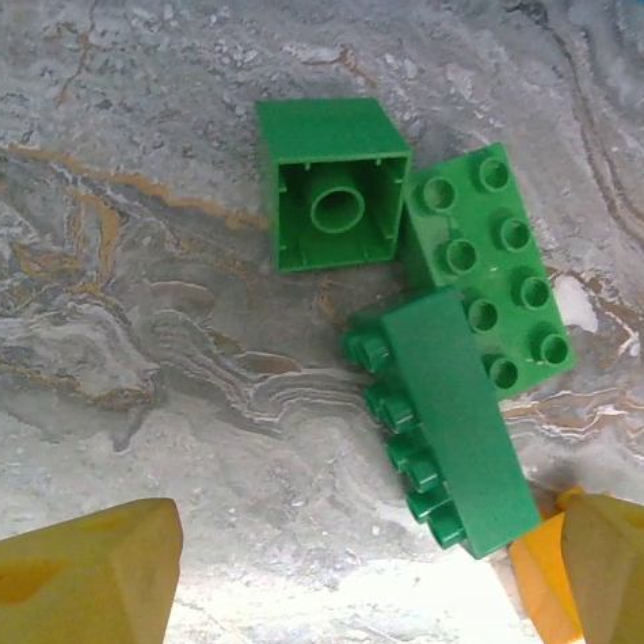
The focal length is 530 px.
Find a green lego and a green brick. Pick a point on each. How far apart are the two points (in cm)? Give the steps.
Green lego: pixel (332, 155), depth ≈ 11.4 cm
Green brick: pixel (468, 240), depth ≈ 13.1 cm
Difference across the image ≈ 3.6 cm
Depth difference = 13.1 − 11.4 = 1.7 cm
Distance = √(difference across the image² + depth difference²) = √(3.6² + 1.7²) = 4.0 cm
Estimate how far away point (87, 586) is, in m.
0.064
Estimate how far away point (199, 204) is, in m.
0.137
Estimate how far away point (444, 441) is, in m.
0.121
